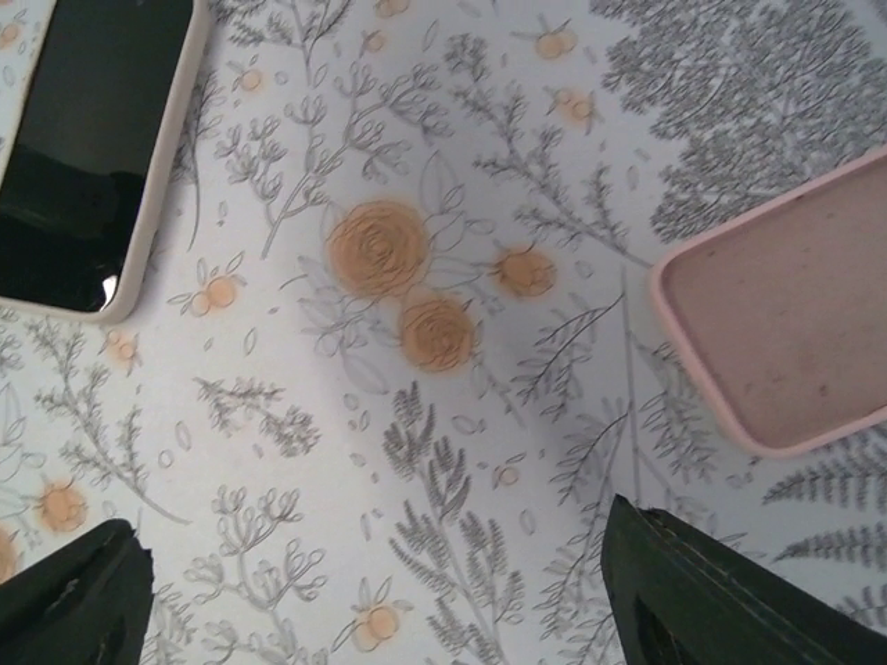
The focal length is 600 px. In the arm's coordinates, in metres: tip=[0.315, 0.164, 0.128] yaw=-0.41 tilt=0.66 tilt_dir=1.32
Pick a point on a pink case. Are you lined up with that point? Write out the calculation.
Pink case: at (807, 297)
Spot straight below the gripper: (433, 502)
Offset right in the image ≈ 0.126 m
Offset up in the image ≈ 0.068 m
Image right, in the arm's axes = (cos(yaw), sin(yaw)) = (cos(-0.41), sin(-0.41)) = (0.917, -0.399)
Image up, in the arm's axes = (-sin(yaw), cos(yaw)) = (0.399, 0.917)
Move = offset right × image right + offset up × image up = 0.126 × (0.917, -0.399) + 0.068 × (0.399, 0.917) = (0.143, 0.012) m
Goal = tip + move = (0.315, 0.164) + (0.143, 0.012) = (0.458, 0.176) m
Length of the move = √(0.143² + 0.012²) = 0.144 m
Lined up (within 0.02 m)? 0.144 ≥ 0.02, so no
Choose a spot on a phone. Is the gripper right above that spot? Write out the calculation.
Phone: at (60, 263)
Spot straight below the gripper: (433, 502)
Offset right in the image ≈ -0.149 m
Offset up in the image ≈ 0.094 m
Image right, in the arm's axes = (cos(yaw), sin(yaw)) = (cos(-0.41), sin(-0.41)) = (0.917, -0.399)
Image up, in the arm's axes = (-sin(yaw), cos(yaw)) = (0.399, 0.917)
Move = offset right × image right + offset up × image up = -0.149 × (0.917, -0.399) + 0.094 × (0.399, 0.917) = (-0.099, 0.146) m
Goal = tip + move = (0.315, 0.164) + (-0.099, 0.146) = (0.216, 0.310) m
Length of the move = √((-0.099)² + 0.146²) = 0.176 m
Lined up (within 0.02 m)? 0.176 ≥ 0.02, so no
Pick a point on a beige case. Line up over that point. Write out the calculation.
Beige case: at (114, 312)
Spot straight below the gripper: (433, 502)
Offset right in the image ≈ -0.125 m
Offset up in the image ≈ 0.073 m
Image right, in the arm's axes = (cos(yaw), sin(yaw)) = (cos(-0.41), sin(-0.41)) = (0.917, -0.399)
Image up, in the arm's axes = (-sin(yaw), cos(yaw)) = (0.399, 0.917)
Move = offset right × image right + offset up × image up = -0.125 × (0.917, -0.399) + 0.073 × (0.399, 0.917) = (-0.085, 0.117) m
Goal = tip + move = (0.315, 0.164) + (-0.085, 0.117) = (0.230, 0.281) m
Length of the move = √((-0.085)² + 0.117²) = 0.145 m
Lined up before the move (within 0.02 m)? 0.145 ≥ 0.02, so no
